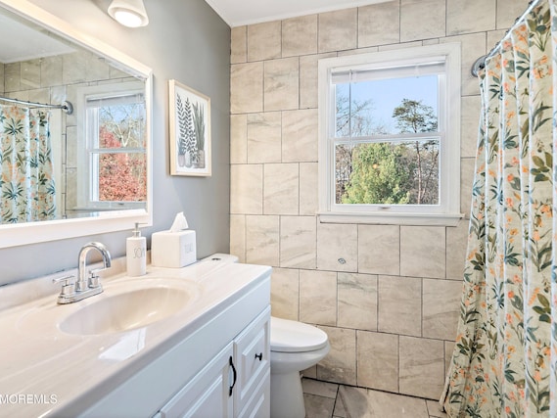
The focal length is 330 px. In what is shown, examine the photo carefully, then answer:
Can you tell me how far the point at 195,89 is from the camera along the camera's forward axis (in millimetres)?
1948

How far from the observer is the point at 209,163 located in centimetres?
206

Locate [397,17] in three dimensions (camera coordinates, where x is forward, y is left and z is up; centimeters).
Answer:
(203, -73, 118)

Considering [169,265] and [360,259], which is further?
[360,259]

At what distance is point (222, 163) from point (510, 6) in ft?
6.31

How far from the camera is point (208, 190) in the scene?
2.10m

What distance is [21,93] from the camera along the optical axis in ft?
3.32

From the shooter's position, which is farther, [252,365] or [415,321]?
[415,321]

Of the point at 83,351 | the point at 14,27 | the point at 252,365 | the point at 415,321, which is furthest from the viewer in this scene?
the point at 415,321

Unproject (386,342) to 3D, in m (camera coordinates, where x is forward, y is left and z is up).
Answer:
(2.09, -0.68, -0.84)

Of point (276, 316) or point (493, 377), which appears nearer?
point (493, 377)

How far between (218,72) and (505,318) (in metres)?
2.09

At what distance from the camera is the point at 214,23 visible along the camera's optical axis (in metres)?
2.16

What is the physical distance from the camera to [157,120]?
1.64m

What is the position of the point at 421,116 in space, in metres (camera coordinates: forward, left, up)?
(2.10, -0.90, 0.58)

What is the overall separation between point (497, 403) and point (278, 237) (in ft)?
4.72

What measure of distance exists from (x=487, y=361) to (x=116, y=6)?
7.44 ft

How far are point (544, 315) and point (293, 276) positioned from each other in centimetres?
142

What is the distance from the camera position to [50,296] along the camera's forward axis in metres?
1.08

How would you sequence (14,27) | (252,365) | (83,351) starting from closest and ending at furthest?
(83,351), (14,27), (252,365)

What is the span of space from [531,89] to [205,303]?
4.37 feet

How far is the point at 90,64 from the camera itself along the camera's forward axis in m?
1.25

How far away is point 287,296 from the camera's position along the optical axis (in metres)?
2.28
